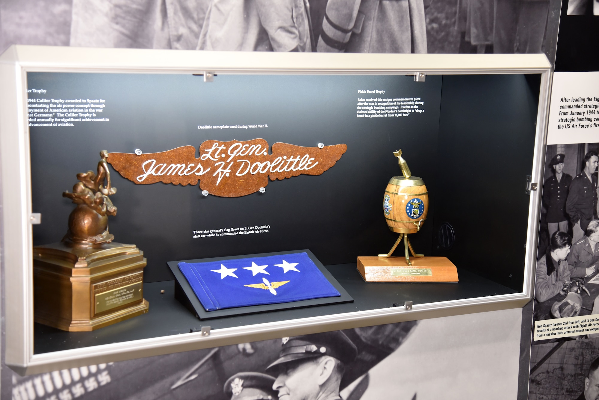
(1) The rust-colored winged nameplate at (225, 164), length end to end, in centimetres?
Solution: Around 58.9 cm, longest side.
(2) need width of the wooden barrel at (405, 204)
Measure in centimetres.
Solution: Close to 11.6 cm.
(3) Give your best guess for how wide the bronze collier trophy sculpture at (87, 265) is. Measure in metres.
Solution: Just about 0.244 m.
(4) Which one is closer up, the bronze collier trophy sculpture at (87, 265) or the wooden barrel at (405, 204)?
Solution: That would be the bronze collier trophy sculpture.
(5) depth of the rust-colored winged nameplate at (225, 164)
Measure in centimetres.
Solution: Close to 218.0 cm.
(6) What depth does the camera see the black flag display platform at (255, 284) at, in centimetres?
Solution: The black flag display platform at (255, 284) sits about 210.2 cm away.
